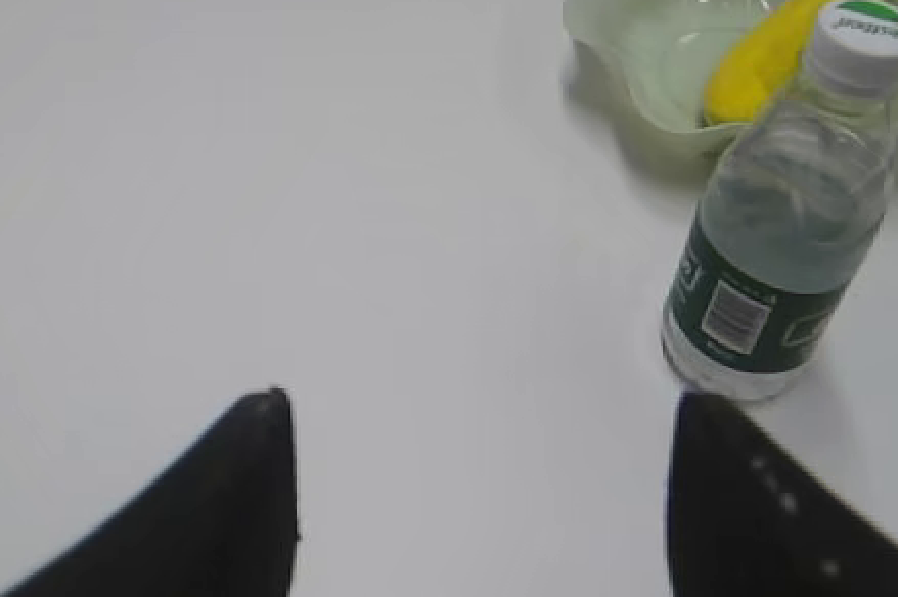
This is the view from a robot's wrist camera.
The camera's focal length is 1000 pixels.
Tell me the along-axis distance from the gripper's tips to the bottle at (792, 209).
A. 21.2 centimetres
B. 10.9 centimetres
A

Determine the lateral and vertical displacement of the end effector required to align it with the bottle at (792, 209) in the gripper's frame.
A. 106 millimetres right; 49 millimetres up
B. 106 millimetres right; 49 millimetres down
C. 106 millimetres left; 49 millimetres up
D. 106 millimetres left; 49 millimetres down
B

